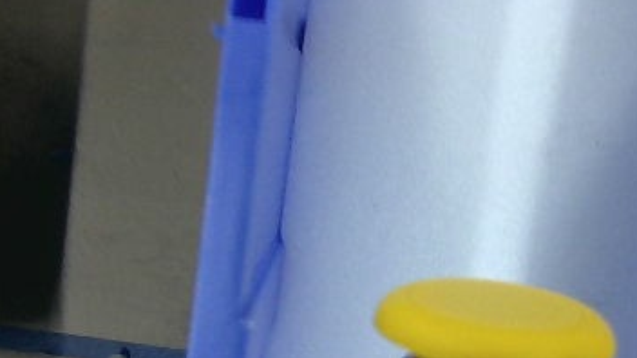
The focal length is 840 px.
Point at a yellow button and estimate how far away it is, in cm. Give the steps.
Location: (493, 342)
Endpoints: (383, 333), (614, 352)
Size in pixels = √((614 - 383)² + (352 - 333)²) = 232 px
Actual size ≈ 4.0 cm
Depth = focal length × actual size / size in pixels = 840 × 4.0 / 232 = 14.5 cm
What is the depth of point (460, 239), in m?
0.322
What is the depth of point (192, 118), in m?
0.341
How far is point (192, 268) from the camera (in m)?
0.350
